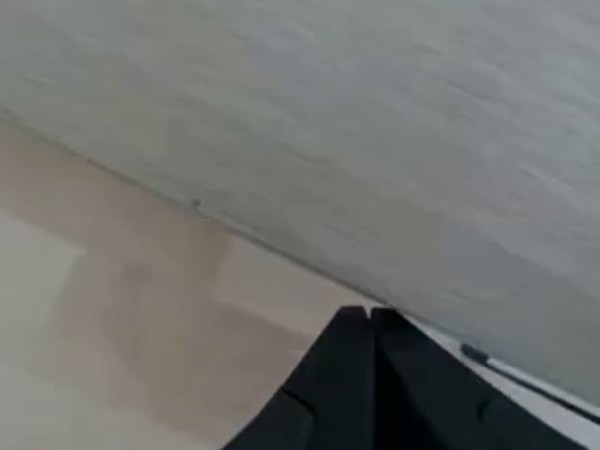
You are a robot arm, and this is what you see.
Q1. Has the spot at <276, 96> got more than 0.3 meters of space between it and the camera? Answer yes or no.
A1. No.

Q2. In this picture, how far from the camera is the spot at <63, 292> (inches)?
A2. Approximately 9.1 inches.

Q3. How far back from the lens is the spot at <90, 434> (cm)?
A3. Approximately 23.1 centimeters.

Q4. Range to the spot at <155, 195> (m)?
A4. Approximately 0.236 meters.

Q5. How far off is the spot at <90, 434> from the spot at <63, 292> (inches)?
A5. Approximately 2.0 inches.

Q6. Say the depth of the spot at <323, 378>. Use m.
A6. Approximately 0.080 meters.

